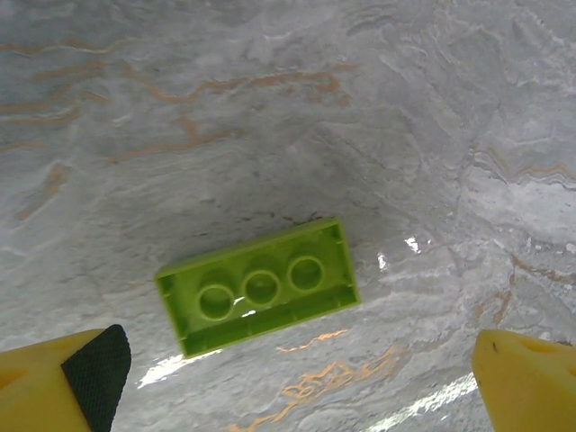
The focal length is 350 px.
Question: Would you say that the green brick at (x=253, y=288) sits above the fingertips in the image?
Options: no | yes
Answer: yes

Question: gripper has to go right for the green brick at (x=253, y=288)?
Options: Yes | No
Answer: No

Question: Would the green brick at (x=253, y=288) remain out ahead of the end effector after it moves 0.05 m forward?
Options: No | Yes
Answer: No

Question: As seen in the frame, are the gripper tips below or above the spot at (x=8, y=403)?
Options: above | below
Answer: above

